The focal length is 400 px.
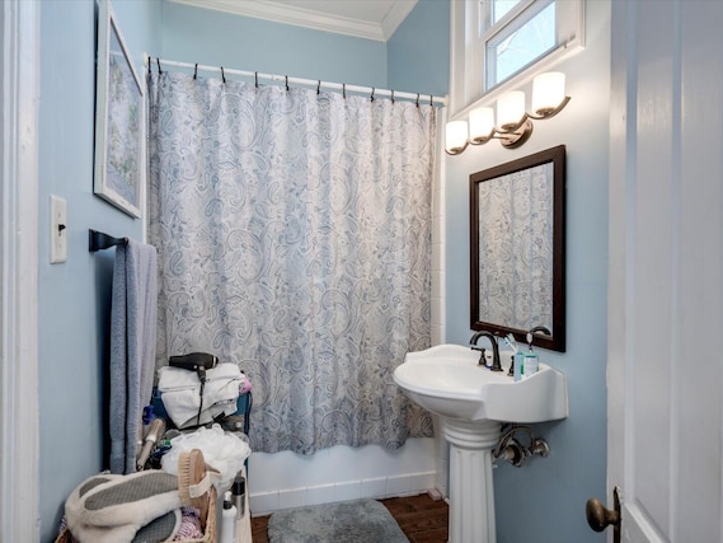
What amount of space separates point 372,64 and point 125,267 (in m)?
2.41

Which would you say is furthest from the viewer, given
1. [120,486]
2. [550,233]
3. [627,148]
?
[550,233]

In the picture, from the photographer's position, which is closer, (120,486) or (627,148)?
(627,148)

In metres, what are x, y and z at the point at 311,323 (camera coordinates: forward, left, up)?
(2.02, 0.25, -0.26)

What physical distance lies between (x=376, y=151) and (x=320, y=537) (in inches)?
74.6

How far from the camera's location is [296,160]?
2.01 metres

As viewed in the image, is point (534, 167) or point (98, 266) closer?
point (98, 266)

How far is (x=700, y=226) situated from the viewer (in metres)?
0.46

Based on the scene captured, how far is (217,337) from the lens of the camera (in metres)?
1.89

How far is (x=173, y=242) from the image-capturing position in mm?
1812

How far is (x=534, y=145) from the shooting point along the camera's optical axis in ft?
5.18

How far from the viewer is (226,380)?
1561 mm

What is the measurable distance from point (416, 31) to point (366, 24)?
0.51m

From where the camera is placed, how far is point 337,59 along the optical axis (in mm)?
2744

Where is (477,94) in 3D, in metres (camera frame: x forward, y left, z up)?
(1.94, -0.55, 0.84)

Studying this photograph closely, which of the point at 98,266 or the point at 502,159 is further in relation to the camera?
the point at 502,159

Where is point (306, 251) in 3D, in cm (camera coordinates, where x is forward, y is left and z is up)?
(200, 27, 10)

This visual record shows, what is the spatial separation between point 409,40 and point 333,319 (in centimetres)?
178

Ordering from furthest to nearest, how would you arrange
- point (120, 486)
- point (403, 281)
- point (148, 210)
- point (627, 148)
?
point (403, 281) → point (148, 210) → point (120, 486) → point (627, 148)

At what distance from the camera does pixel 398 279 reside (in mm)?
2150

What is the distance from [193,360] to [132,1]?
136 cm

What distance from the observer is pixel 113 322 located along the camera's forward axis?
101cm

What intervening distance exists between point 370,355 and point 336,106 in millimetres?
1300
